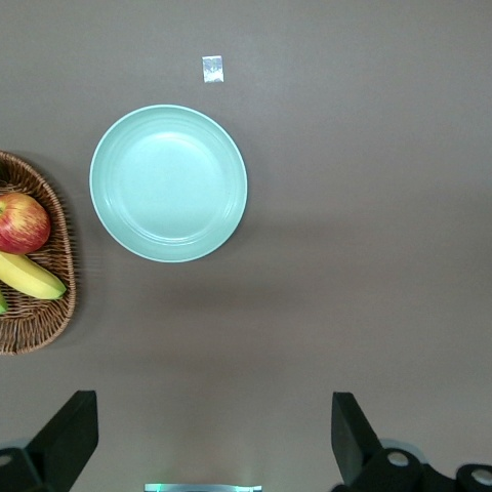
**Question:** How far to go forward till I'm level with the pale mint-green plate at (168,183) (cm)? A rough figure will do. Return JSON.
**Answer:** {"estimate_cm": 37}

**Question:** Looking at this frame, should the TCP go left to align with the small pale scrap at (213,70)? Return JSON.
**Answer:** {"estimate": true}

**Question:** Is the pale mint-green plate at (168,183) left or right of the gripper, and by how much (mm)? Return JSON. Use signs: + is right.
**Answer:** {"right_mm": -85}

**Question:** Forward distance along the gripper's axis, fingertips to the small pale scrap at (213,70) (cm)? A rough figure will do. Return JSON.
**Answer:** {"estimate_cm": 35}

